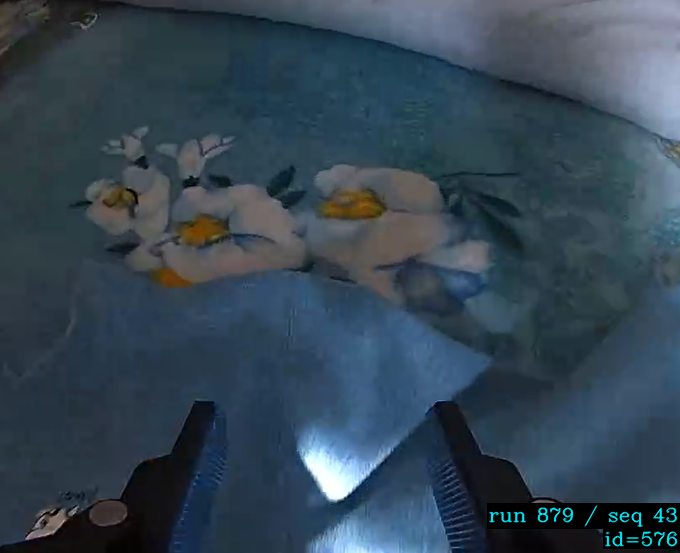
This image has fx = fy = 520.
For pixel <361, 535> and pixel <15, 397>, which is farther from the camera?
pixel <15, 397>
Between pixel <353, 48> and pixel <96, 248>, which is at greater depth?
pixel <353, 48>
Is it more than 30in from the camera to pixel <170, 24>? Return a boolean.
false
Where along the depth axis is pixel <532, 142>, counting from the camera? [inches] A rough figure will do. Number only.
10
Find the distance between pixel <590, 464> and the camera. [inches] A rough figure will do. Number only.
6
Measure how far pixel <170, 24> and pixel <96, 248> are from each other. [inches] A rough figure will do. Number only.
9
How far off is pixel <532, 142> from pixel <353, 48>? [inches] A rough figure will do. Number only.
6
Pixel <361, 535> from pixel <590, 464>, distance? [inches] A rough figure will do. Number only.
3
